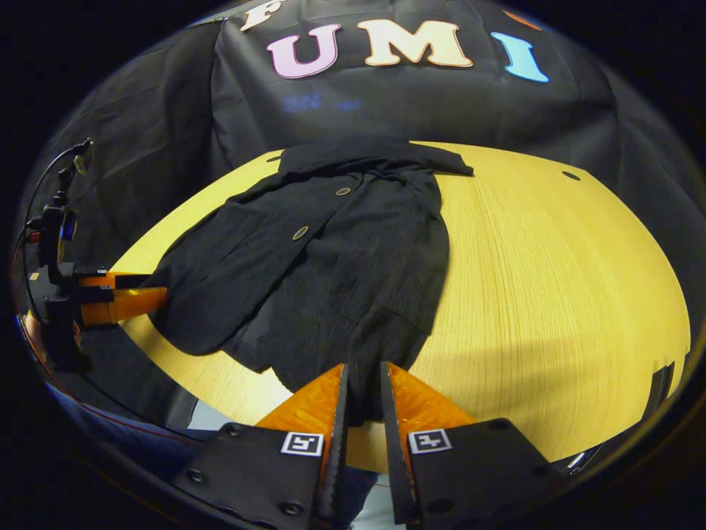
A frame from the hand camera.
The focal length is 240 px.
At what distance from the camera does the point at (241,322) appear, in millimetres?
About 186 mm
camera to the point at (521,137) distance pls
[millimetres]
About 562 mm
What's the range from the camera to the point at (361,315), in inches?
About 6.8 in
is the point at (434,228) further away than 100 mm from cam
Yep
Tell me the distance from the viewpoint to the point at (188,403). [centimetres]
About 88.0 cm
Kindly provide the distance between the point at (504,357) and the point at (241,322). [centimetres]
About 20.6 cm
